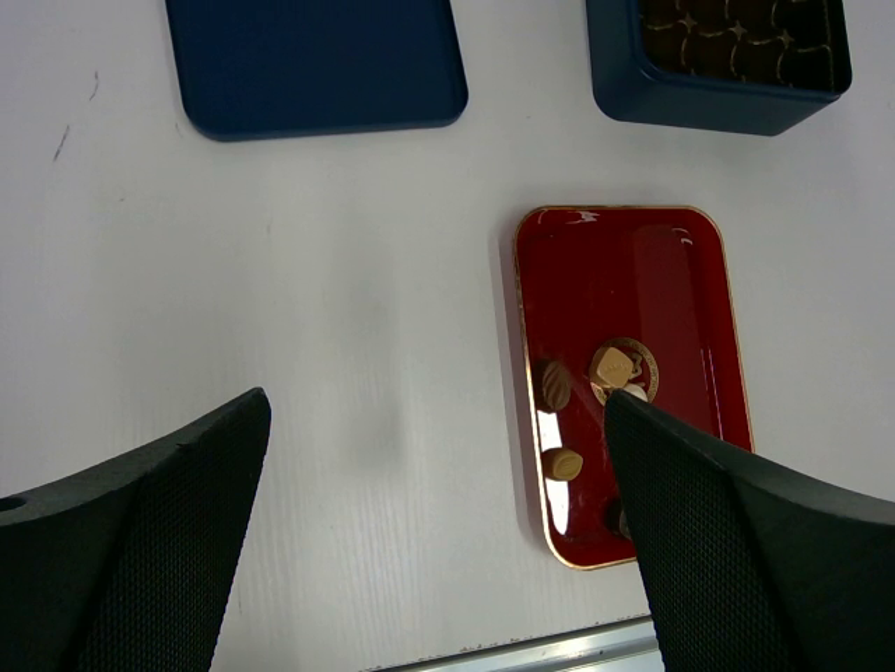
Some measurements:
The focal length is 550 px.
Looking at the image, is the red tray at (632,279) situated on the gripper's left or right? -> Right
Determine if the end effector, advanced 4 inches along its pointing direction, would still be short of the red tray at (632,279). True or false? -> True
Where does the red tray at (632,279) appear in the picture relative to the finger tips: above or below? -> Above
